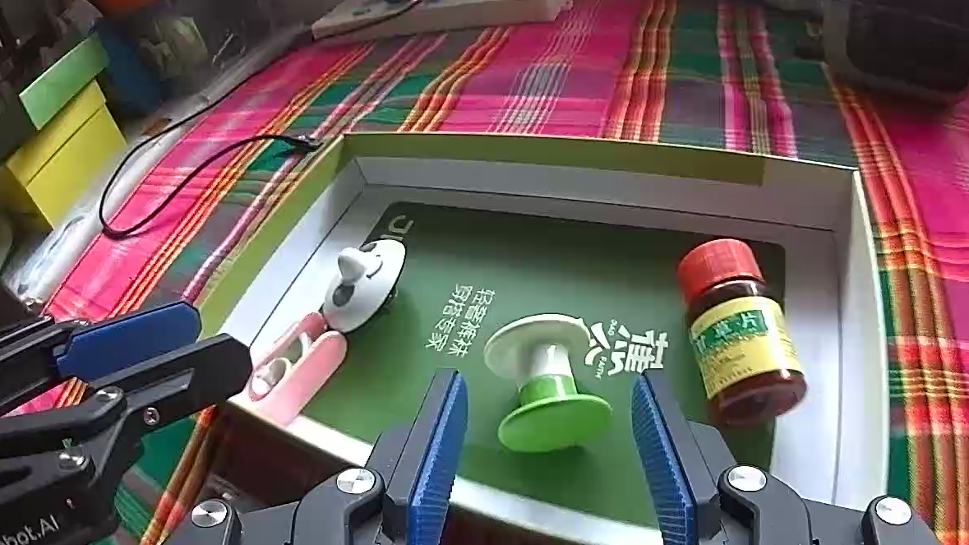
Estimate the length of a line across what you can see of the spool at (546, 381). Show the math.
Actual size ≈ 4.2 cm
Opposite edges: (533, 315), (560, 449)
Apparent size = sqrt((560 - 533)^2 + (449 - 315)^2) = 137 px
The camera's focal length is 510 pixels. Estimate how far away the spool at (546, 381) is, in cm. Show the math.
Depth = focal length * actual size / apparent size = 510 * 4.2 / 137 = 15.6 cm
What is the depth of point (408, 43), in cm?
41.7
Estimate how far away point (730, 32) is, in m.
0.346
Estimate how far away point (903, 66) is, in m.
0.245
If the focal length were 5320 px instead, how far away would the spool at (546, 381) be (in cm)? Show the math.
Depth = focal length * actual size / apparent size = 5320 * 4.2 / 137 = 163.1 cm
